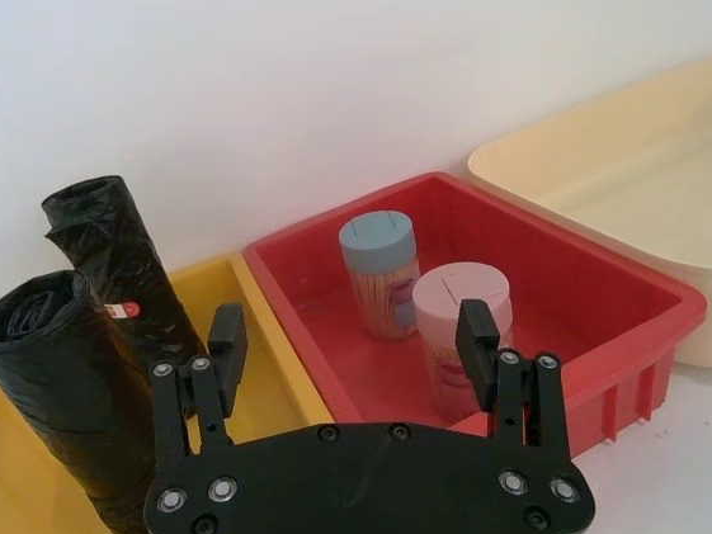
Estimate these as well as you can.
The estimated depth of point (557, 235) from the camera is 307 millimeters.
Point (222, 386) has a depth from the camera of 147 millimeters.
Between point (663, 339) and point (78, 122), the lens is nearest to point (663, 339).
